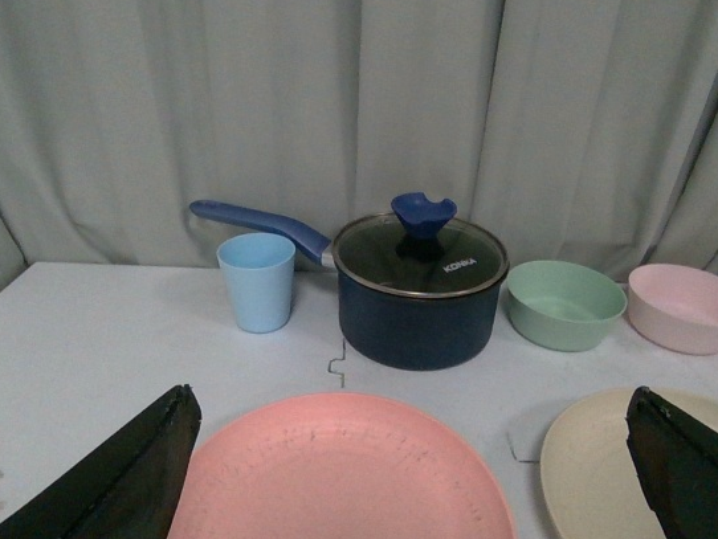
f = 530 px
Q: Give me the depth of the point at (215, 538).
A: 13 inches.
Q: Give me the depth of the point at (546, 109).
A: 20 inches.
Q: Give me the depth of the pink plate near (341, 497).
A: 15 inches.
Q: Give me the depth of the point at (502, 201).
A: 23 inches.
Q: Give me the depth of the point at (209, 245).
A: 25 inches.
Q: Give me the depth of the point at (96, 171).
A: 23 inches.
